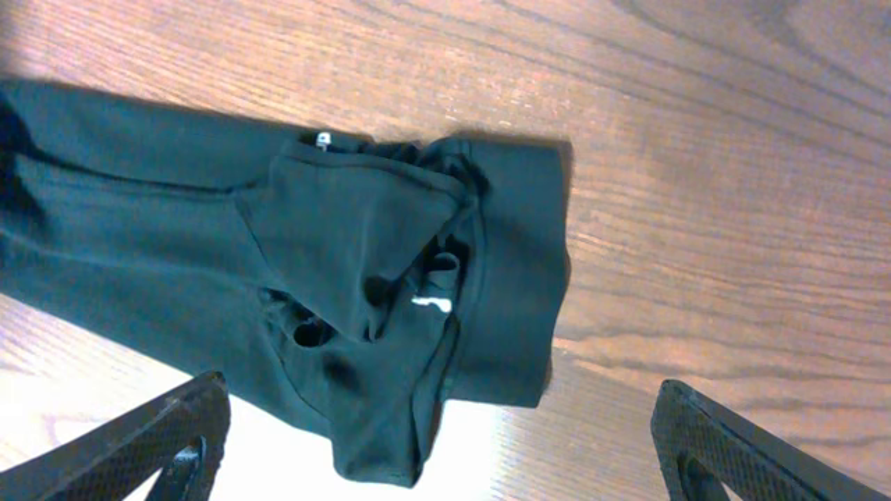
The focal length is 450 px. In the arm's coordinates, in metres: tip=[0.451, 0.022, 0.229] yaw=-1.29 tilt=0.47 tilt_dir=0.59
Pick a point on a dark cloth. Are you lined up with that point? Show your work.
Dark cloth: pixel (265, 255)
Where the gripper would land: (492, 305)
Gap right in the image ≈ -0.161 m
Gap up in the image ≈ 0.034 m
Image right, in the arm's axes = (cos(yaw), sin(yaw)) = (cos(-1.29), sin(-1.29)) = (0.277, -0.961)
Image up, in the arm's axes = (-sin(yaw), cos(yaw)) = (0.961, 0.277)
Move = gap right * image right + gap up * image up = -0.161 * (0.277, -0.961) + 0.034 * (0.961, 0.277) = (-0.012, 0.164) m
New position = tip + move = (0.451, 0.022) + (-0.012, 0.164) = (0.439, 0.186) m
Length of the move = sqrt((-0.012)^2 + 0.164^2) = 0.164 m
Lined up (within 0.02 m)? 0.164 >= 0.02, so no
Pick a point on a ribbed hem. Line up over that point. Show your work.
Ribbed hem: pixel (515, 287)
Where the gripper would land: (492, 305)
Gap right in the image ≈ 0.016 m
Gap up in the image ≈ 0.012 m
Image right, in the arm's axes = (cos(yaw), sin(yaw)) = (cos(-1.29), sin(-1.29)) = (0.277, -0.961)
Image up, in the arm's axes = (-sin(yaw), cos(yaw)) = (0.961, 0.277)
Move = gap right * image right + gap up * image up = 0.016 * (0.277, -0.961) + 0.012 * (0.961, 0.277) = (0.016, -0.012) m
New position = tip + move = (0.451, 0.022) + (0.016, -0.012) = (0.467, 0.010) m
Length of the move = sqrt(0.016^2 + (-0.012)^2) = 0.02000 m
Lined up before moving (within 0.02 m)? 0.02000 >= 0.02, so no
